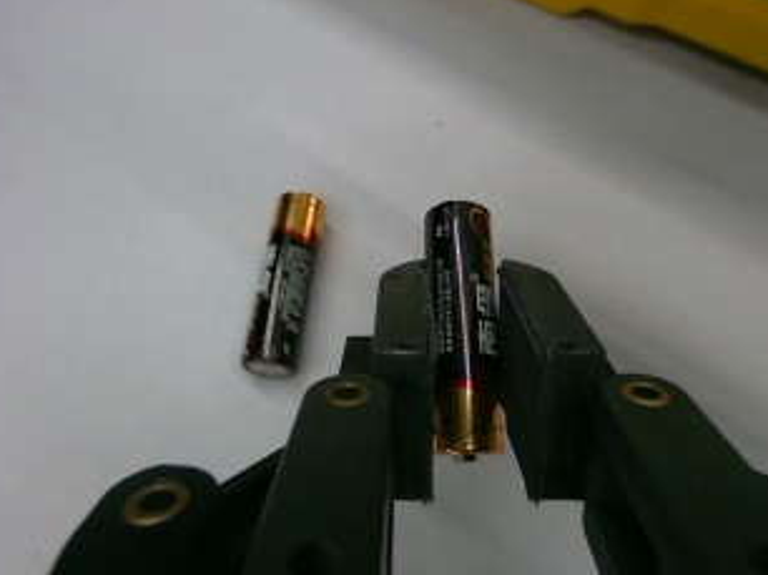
the battery located at (284, 279) length estimate (inches)	2.0
the battery located at (284, 279)_width (inches)	0.5
depth of the battery located at (284, 279) (inches)	5.3
